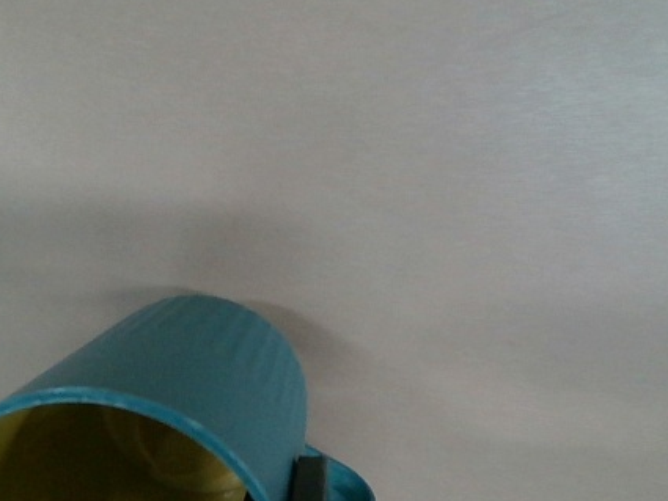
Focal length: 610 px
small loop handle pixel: column 351, row 482
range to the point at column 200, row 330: 7.0 in
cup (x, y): column 124, row 438
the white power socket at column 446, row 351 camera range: no white power socket in view
